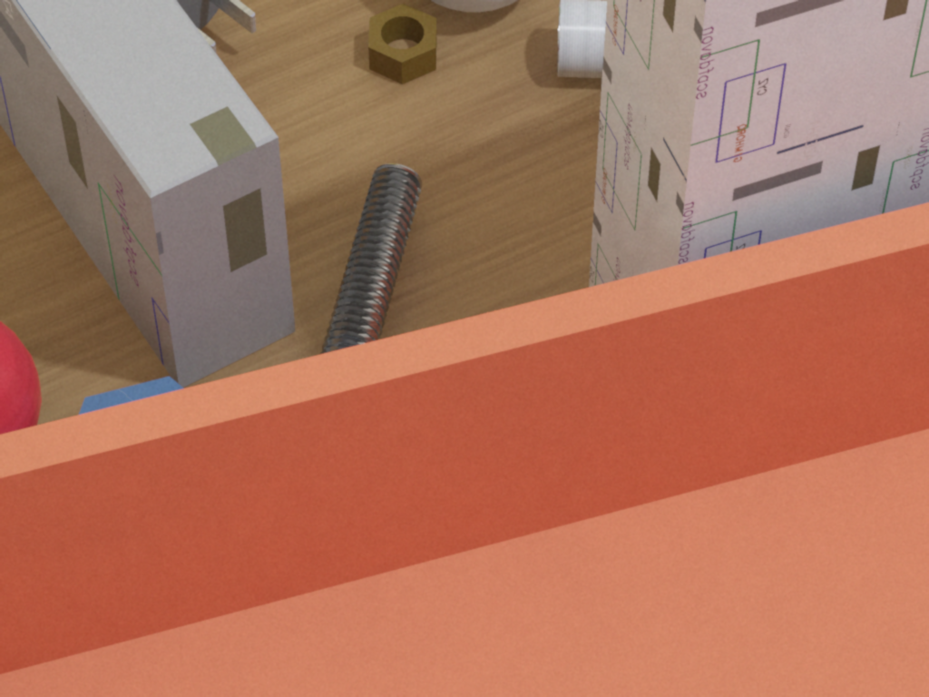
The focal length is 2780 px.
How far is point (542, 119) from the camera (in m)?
0.660
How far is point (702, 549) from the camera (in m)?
0.590
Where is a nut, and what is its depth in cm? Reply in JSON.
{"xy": [400, 29], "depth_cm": 67.1}
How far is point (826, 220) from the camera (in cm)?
56.2
